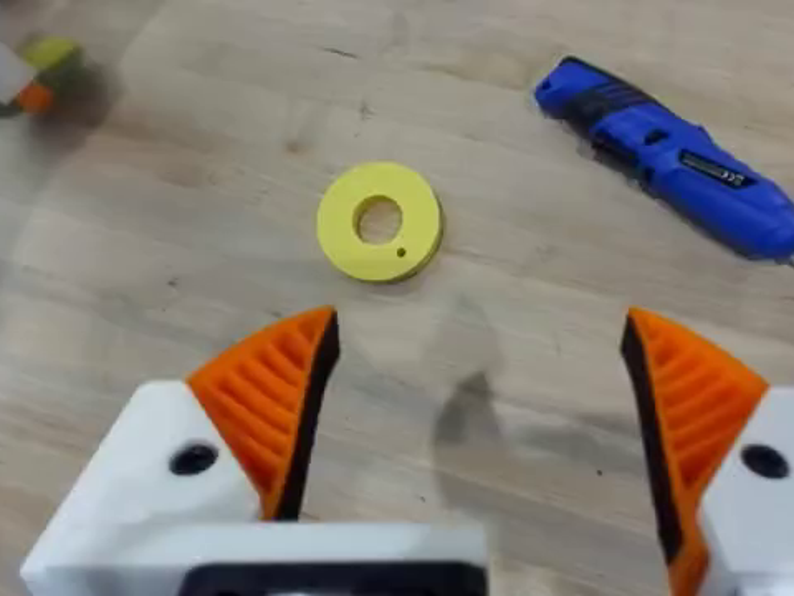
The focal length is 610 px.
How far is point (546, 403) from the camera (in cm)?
41.4
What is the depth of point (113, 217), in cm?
46.6
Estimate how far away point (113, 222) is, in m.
0.465
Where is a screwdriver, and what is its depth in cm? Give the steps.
Position in the image: (672, 158)
Endpoints: (662, 201), (710, 138)
Size in pixels = sqrt((710 - 662)**2 + (201 - 138)**2) = 79 px
Real size ~ 5.0 cm
Distance = focal length * real size / size in pixels = 610 * 5.0 / 79 = 38.6 cm
